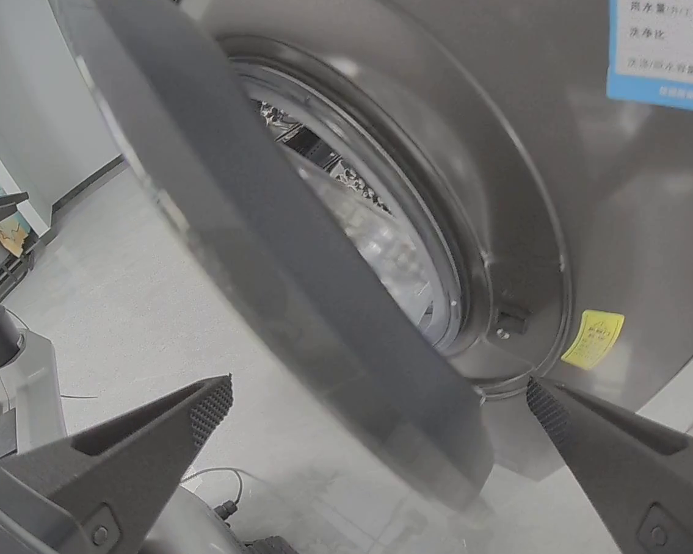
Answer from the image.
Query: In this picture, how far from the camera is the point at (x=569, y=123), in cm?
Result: The depth is 7 centimeters.
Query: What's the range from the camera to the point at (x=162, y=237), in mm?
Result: 1434 millimeters.
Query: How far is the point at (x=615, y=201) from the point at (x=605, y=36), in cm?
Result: Close to 5 centimeters.
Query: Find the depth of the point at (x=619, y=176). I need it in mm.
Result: The depth is 66 millimeters.
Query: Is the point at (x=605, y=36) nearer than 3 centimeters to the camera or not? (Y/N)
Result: N
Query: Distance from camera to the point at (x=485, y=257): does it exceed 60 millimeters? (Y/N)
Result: Y
